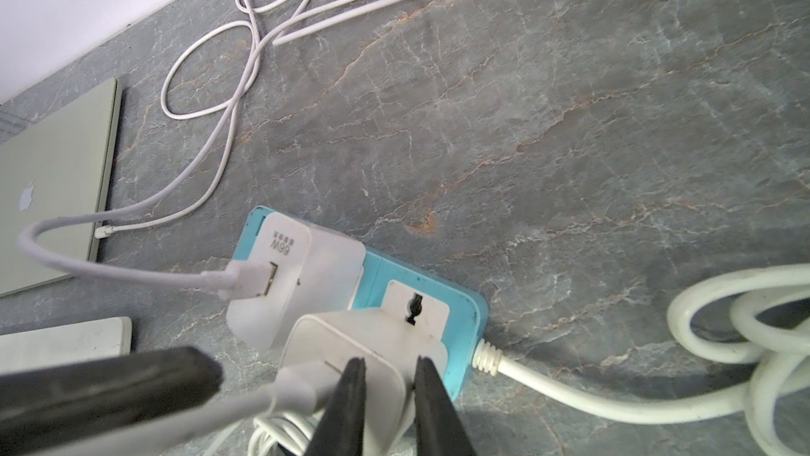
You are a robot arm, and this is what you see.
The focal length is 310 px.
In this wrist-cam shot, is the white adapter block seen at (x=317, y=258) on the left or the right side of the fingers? Looks like left.
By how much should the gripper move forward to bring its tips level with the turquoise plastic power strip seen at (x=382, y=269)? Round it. That'd be 7 centimetres.
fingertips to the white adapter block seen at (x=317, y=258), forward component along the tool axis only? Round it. It's 6 centimetres.
